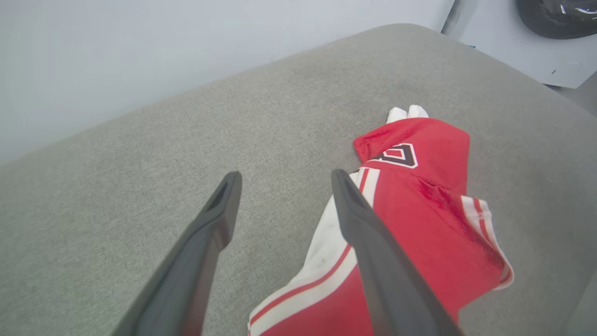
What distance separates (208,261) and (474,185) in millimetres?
294

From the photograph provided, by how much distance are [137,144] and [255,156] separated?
0.160m

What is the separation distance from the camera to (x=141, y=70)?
0.457m

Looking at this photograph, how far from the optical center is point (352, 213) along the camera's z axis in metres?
0.079

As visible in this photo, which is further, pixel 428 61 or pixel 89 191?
pixel 428 61

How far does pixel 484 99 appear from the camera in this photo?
345 millimetres

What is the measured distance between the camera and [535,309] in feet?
0.633

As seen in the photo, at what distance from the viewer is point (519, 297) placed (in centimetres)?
19.7

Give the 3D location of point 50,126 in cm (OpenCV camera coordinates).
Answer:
(-48.4, -6.7, 42.4)

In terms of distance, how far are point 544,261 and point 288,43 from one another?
2.087ft

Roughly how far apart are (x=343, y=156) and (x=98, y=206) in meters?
0.273

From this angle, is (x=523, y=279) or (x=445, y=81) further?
(x=445, y=81)

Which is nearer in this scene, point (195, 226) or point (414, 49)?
point (195, 226)

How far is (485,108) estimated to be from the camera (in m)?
0.331

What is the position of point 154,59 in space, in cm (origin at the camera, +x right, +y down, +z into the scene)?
(-29.2, -20.6, 45.8)

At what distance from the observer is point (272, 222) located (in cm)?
22.1

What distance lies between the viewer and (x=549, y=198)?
254mm
